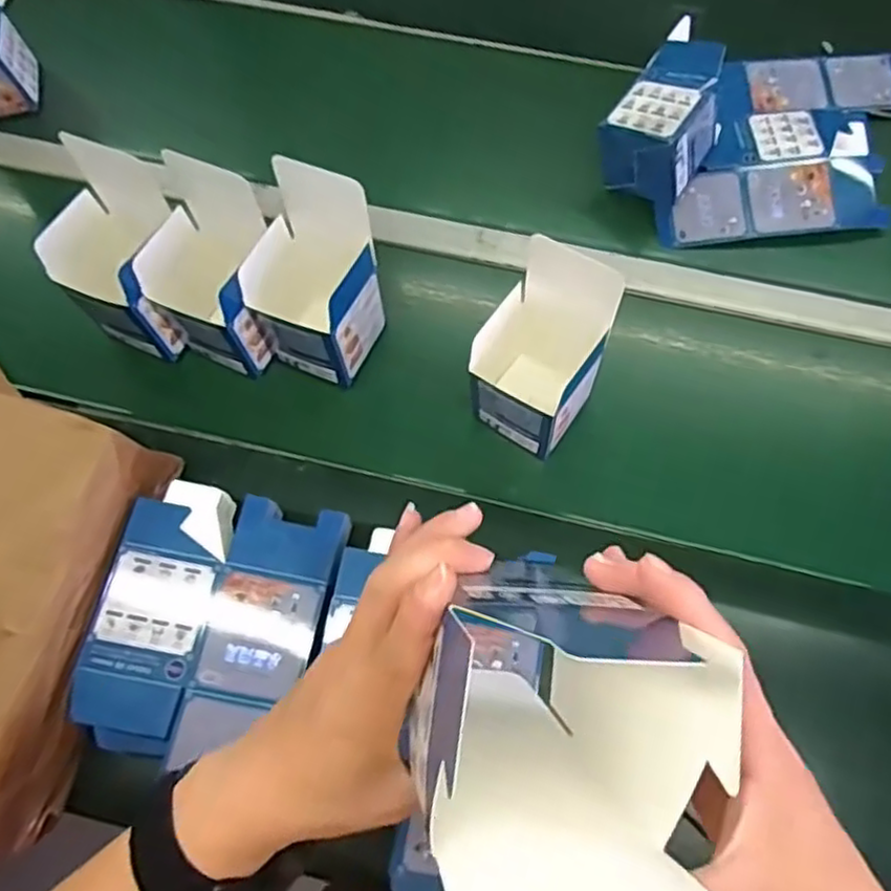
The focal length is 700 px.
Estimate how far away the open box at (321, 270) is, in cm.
64.5
